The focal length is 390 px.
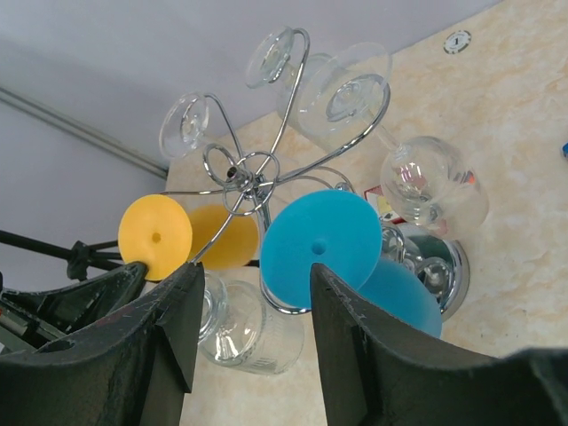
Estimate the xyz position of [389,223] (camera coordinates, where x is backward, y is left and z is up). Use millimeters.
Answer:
(-556, -149, -15)

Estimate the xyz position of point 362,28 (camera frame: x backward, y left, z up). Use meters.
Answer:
(-0.652, -0.131, 0.310)

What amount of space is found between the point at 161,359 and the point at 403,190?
25.8cm

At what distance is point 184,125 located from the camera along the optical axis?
1.221ft

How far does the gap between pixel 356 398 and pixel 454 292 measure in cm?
44.5

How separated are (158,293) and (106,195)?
962 millimetres

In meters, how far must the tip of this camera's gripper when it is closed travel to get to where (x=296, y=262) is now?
0.08

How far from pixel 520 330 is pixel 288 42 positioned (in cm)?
39.0

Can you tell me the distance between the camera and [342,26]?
0.65 meters

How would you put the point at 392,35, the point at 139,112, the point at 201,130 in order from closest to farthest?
1. the point at 201,130
2. the point at 392,35
3. the point at 139,112

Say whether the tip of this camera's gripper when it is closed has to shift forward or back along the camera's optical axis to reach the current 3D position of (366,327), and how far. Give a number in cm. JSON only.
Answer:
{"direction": "back", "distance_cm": 6.4}

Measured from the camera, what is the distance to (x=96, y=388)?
0.170ft

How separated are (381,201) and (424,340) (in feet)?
1.69

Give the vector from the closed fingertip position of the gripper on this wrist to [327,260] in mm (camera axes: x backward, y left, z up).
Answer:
(-70, -36, -5)

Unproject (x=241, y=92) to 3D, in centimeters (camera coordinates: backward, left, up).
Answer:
(-80.9, 9.0, 25.4)

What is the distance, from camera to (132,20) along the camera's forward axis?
65.3 cm

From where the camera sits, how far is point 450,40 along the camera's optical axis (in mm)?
624

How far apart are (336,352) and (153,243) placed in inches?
10.59

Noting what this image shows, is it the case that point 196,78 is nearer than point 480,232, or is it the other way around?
point 480,232

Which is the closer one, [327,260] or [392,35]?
[327,260]

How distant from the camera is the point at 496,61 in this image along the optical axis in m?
0.56

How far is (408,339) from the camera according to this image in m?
0.08

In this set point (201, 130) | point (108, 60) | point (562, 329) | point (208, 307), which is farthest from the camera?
point (108, 60)

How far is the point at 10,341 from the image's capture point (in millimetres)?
290

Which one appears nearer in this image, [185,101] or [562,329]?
[185,101]

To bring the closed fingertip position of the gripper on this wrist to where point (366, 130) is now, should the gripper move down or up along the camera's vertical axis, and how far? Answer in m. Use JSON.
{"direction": "up", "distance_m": 0.069}

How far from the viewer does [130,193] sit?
102.1cm
